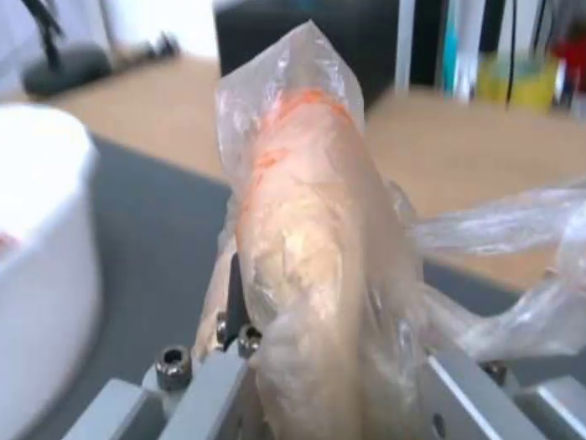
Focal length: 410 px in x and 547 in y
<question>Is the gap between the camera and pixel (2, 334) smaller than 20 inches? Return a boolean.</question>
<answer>True</answer>
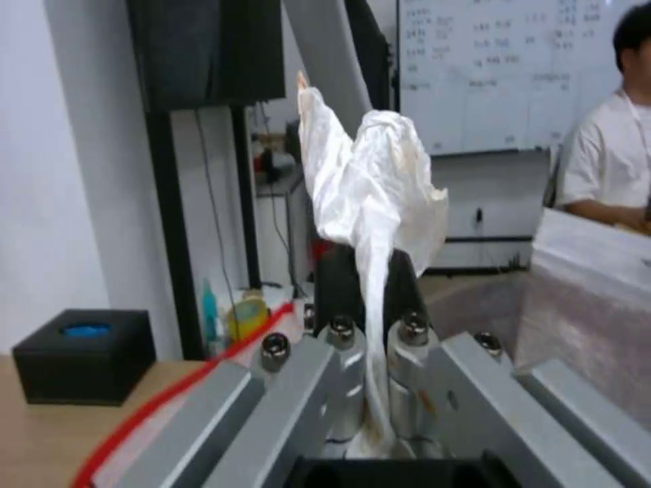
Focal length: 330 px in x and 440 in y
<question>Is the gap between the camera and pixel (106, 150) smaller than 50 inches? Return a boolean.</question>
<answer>True</answer>
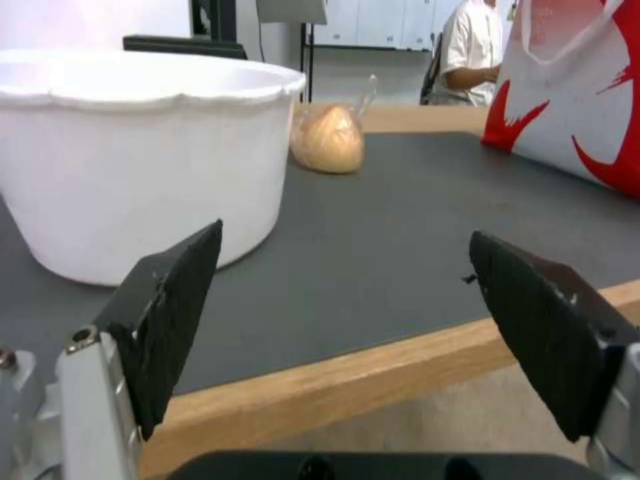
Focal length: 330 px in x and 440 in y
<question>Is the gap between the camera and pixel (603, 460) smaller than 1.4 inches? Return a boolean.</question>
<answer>False</answer>
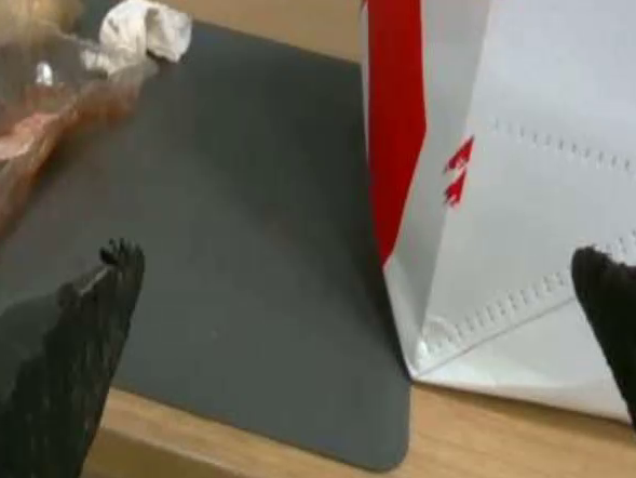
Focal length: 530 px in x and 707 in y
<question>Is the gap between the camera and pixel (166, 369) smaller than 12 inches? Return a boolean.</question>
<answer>True</answer>
